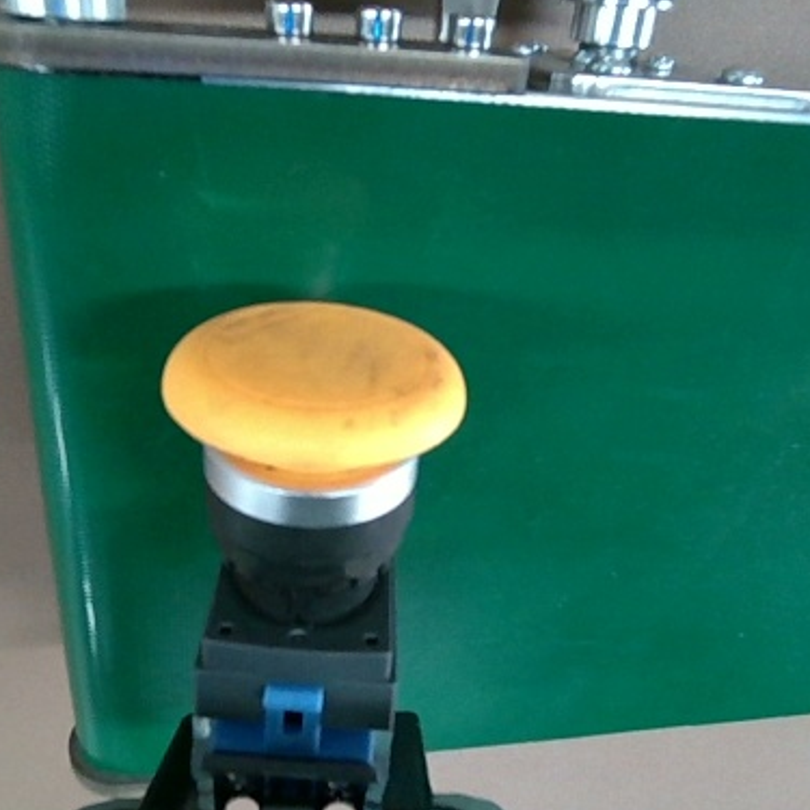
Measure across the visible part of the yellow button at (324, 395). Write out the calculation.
True size ~ 4.2 cm
Edge pixels: (163, 395), (465, 395)
Size in the image = 465 - 163 = 302 px
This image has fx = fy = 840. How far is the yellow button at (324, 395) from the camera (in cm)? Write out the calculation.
Distance from the camera = focal length * true size / size in the image = 840 * 4.2 / 302 = 11.7 cm
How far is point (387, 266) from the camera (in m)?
0.14
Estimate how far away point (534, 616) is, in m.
0.18
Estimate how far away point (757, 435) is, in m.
0.17
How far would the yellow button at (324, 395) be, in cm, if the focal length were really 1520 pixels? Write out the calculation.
Distance from the camera = focal length * true size / size in the image = 1520 * 4.2 / 302 = 21.1 cm
